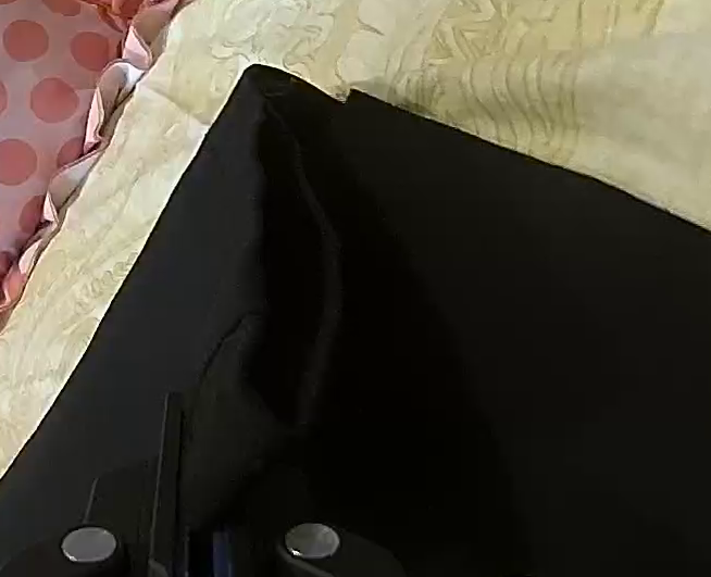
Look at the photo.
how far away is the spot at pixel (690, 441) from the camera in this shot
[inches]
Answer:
~3.9 inches
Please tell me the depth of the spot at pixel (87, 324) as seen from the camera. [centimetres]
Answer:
~26.7 centimetres
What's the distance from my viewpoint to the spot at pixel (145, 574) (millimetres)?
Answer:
~76 millimetres
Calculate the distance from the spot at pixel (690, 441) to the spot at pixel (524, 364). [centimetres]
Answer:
~3.7 centimetres
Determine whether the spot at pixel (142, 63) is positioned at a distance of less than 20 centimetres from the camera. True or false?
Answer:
False
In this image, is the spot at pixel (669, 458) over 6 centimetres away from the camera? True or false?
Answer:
True
